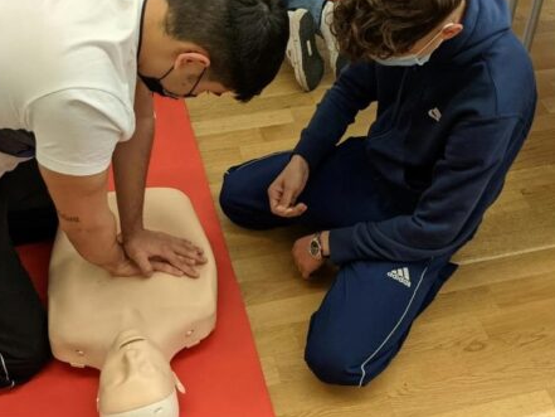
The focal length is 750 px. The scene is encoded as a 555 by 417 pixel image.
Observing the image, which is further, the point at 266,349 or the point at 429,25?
the point at 266,349

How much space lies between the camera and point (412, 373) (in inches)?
58.0

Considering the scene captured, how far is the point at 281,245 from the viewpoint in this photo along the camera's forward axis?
171 centimetres

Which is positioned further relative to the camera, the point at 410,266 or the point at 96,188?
the point at 410,266

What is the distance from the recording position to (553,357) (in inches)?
59.1

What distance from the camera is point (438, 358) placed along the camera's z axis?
1498 millimetres

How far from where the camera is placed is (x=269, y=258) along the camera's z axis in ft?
5.50

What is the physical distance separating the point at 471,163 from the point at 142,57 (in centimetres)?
58

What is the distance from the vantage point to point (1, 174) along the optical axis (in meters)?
1.33

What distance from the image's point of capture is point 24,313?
1.40 m

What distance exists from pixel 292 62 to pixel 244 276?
731 mm

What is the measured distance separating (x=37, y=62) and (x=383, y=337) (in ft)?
2.61

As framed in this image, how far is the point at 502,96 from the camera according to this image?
123 centimetres

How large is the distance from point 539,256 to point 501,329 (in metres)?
0.24

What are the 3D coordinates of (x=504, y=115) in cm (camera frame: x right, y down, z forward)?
(38, -15, 123)

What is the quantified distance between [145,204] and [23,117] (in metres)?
0.55

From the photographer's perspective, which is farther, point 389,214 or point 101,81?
point 389,214

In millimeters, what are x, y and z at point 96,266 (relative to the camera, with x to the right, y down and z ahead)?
(-352, 112, 1465)

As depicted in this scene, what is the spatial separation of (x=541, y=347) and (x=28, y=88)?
3.61 feet

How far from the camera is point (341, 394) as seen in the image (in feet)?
4.72

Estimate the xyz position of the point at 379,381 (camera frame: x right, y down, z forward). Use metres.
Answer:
(0.20, 0.34, 1.46)
